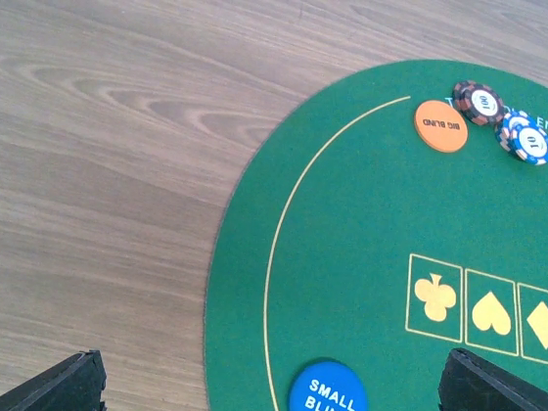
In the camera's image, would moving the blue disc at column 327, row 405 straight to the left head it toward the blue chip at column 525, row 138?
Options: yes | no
no
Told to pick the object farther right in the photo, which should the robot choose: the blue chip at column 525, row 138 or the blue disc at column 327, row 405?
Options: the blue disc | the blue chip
the blue chip
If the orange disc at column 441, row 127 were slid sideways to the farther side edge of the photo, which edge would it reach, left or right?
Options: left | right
left
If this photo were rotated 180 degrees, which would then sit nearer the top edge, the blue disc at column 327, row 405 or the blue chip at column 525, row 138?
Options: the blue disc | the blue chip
the blue disc
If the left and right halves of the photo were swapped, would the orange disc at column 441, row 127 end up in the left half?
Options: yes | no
yes
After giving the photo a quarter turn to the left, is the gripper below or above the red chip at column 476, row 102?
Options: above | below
below
